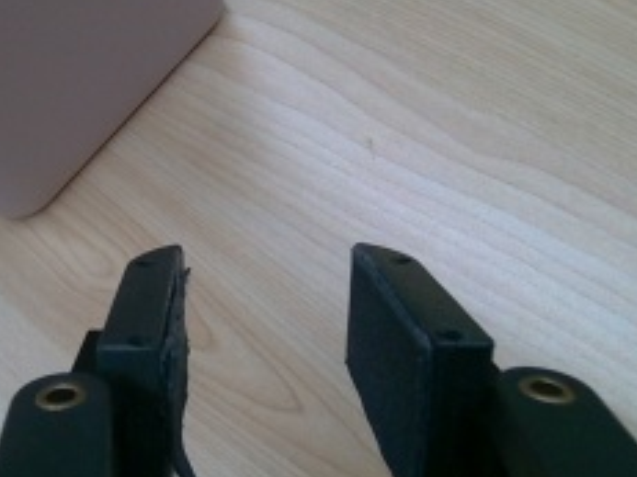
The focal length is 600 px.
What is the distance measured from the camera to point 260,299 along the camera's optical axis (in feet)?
0.751

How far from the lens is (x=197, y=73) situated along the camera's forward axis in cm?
26.6

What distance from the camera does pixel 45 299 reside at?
0.228m

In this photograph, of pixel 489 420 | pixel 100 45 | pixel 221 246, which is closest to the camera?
pixel 489 420

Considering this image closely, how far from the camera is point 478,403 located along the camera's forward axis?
7.7 centimetres

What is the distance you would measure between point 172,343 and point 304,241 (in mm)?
161

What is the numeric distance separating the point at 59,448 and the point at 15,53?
0.160 meters

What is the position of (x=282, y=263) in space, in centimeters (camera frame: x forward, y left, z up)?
(23.4, 1.5, -1.0)

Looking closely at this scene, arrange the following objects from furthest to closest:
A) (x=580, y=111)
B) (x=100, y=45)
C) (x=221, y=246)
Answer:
(x=580, y=111)
(x=221, y=246)
(x=100, y=45)

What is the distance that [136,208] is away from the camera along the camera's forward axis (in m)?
0.243

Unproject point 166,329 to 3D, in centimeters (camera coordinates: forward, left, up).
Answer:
(7.8, 2.0, -1.2)

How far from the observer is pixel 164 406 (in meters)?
0.072

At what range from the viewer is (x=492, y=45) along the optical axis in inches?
10.65

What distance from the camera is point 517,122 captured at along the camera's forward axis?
0.257 m

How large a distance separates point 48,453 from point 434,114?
0.744 ft

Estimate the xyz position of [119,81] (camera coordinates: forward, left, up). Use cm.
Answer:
(23.2, 8.0, 6.3)

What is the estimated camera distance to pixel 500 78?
0.265 m

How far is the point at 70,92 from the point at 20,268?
0.254 ft

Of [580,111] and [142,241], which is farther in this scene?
[580,111]

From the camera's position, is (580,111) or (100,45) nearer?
(100,45)

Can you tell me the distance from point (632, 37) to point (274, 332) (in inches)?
7.54

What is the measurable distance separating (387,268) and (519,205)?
0.162 metres

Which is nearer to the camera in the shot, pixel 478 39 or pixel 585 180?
pixel 585 180
